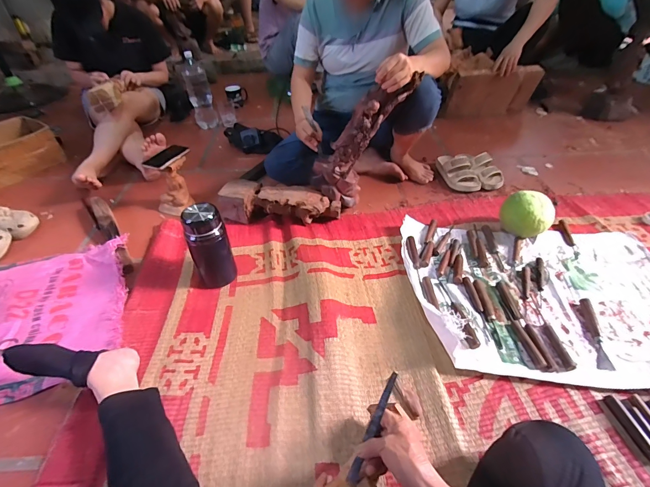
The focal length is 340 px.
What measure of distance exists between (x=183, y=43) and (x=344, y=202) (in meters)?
1.74

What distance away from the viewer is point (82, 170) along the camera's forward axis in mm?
1191

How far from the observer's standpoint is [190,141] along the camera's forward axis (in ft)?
5.14

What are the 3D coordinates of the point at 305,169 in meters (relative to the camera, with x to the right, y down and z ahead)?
(-0.065, -0.245, 1.128)

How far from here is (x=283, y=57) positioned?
1763 millimetres

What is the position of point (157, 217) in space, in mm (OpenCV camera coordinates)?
(-566, -89, 1146)

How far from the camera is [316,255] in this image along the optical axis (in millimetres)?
911

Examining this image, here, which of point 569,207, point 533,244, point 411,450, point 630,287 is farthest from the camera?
point 569,207

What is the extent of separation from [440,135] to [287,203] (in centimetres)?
87.9

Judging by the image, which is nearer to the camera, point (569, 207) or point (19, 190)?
point (569, 207)

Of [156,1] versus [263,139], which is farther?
[156,1]

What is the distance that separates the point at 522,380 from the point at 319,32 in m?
1.11

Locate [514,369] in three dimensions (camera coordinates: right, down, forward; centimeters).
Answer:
(38.5, 25.6, 69.1)

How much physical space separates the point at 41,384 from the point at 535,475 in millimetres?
904

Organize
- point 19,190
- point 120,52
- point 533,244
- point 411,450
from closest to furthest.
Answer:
point 411,450
point 533,244
point 19,190
point 120,52

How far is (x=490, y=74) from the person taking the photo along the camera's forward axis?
1458 millimetres

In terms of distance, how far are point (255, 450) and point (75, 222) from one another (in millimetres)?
948

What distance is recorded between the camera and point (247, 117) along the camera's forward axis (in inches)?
64.98

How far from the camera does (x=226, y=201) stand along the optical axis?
103.8cm

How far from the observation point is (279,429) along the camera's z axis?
625 mm

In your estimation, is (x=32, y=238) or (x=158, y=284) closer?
(x=158, y=284)

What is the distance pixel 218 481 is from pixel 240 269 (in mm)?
500

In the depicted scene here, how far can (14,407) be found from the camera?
671 millimetres
